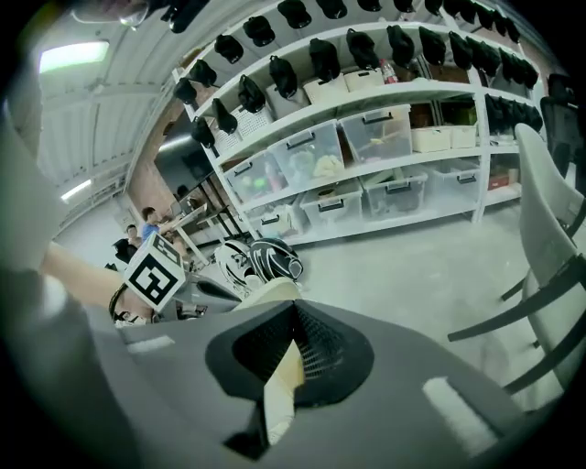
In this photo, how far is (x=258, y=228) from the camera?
1.21 m

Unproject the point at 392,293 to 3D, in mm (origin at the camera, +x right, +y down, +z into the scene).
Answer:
(549, 336, 654)

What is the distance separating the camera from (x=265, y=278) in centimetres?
96.2

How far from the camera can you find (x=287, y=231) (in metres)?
1.17

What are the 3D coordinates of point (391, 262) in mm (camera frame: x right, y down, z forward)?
(645, 190, 810)

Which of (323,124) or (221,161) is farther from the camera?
(221,161)

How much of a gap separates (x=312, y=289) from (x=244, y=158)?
1.19 metres

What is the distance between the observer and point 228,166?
3.310 feet

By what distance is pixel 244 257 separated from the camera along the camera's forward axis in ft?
3.44

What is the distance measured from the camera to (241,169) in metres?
0.90

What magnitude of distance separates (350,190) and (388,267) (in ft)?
1.85

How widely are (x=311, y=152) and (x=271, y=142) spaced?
40.2 cm

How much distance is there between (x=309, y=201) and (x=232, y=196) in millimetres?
638

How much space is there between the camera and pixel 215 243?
8.552ft

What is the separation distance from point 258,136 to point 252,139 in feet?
0.17

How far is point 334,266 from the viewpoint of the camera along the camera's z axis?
1.01 m

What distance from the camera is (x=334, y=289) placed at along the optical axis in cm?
85.2

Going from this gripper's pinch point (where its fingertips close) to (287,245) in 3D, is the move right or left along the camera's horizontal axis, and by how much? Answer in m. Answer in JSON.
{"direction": "left", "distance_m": 0.048}

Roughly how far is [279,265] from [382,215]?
802 mm

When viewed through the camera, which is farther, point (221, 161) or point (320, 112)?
point (221, 161)

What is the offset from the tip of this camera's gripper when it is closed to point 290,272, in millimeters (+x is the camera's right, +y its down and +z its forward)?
(-20, 204, 801)

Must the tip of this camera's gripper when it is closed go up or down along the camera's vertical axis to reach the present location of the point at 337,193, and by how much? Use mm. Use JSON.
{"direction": "up", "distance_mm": 314}

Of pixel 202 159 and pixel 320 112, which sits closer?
pixel 320 112

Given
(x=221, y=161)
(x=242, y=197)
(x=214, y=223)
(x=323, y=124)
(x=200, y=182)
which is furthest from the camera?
(x=214, y=223)

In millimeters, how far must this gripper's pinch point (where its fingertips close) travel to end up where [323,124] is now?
786

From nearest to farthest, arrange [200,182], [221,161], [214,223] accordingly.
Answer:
1. [221,161]
2. [200,182]
3. [214,223]

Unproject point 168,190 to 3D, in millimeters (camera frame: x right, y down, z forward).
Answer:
(-2534, -885, 2166)
